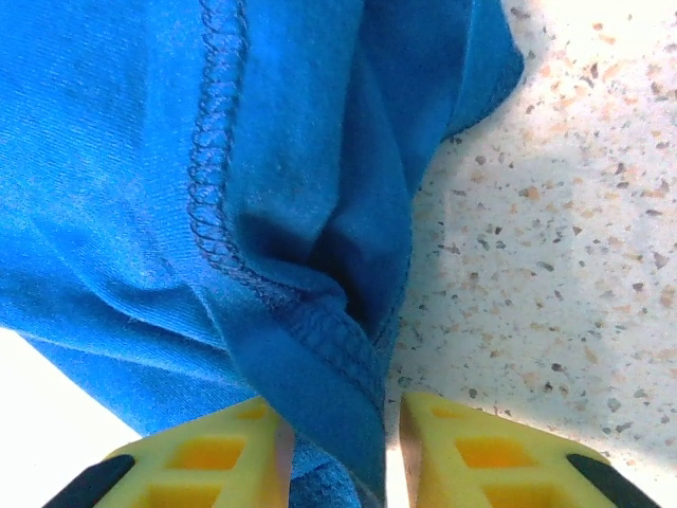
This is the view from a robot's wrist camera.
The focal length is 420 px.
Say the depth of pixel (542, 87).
Around 9.3 cm.
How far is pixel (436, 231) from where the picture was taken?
Approximately 10.5 cm.
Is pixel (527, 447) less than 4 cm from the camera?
Nope.
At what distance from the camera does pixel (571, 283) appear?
Pixel (571, 283) sits about 9.5 cm away.
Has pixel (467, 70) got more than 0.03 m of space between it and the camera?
Yep.
